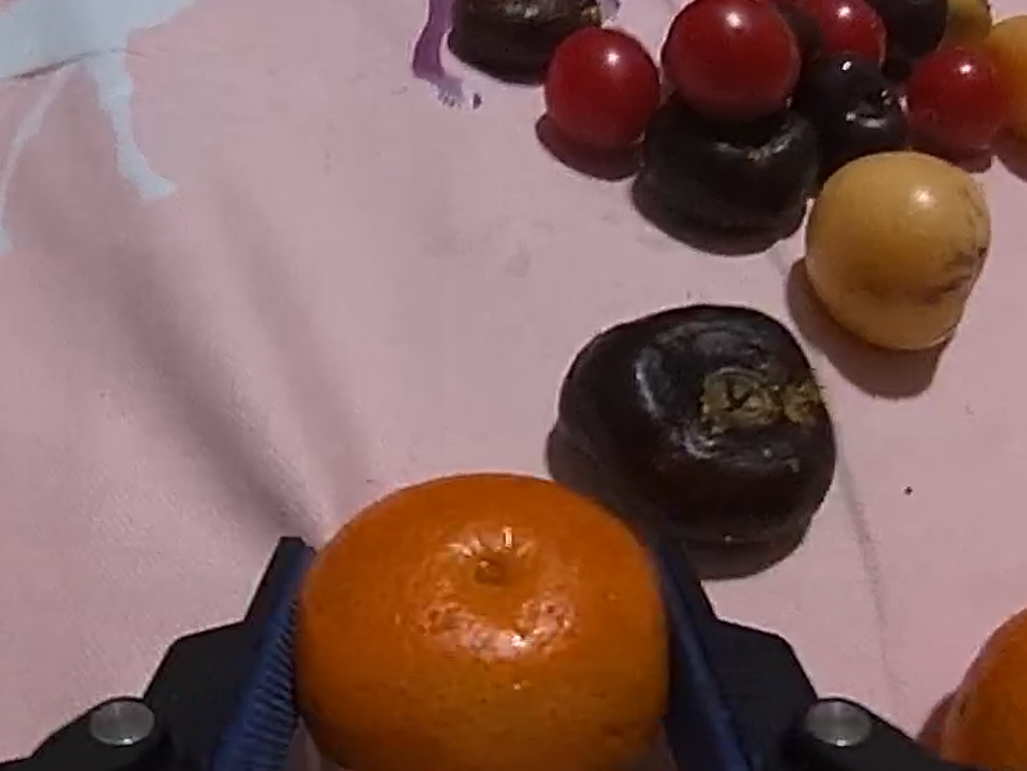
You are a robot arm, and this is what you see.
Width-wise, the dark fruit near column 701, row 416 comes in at 4.6 centimeters.
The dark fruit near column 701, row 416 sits 13.3 centimeters from the camera.
